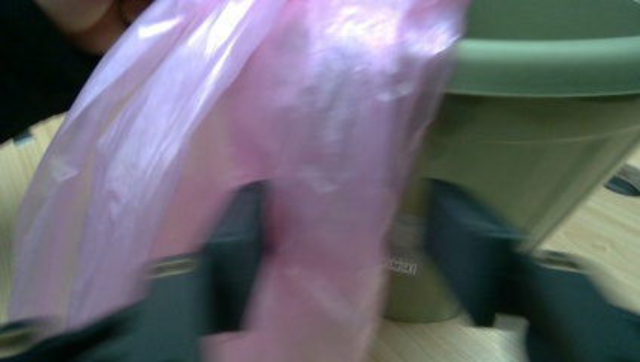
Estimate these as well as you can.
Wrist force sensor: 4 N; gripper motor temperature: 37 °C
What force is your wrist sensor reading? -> 4 N
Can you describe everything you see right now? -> A thin, translucent pink plastic bag hangs across the left and middle of the view, next to a green bin-like container on the right. Dark gripper fingers reach in from the bottom, and part of a hand is visible at the top left. Light wood-look flooring or a similar surface shows around them.
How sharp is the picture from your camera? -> It is rather blurry, especially around the dark gripper fingers in the lower part of the view.
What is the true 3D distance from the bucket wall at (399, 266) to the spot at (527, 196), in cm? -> 7 cm
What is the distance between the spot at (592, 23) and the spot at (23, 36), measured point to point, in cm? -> 31 cm
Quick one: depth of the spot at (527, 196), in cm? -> 12 cm
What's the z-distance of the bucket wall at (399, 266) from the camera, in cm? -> 16 cm
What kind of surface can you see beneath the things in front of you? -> A light, wood-look surface
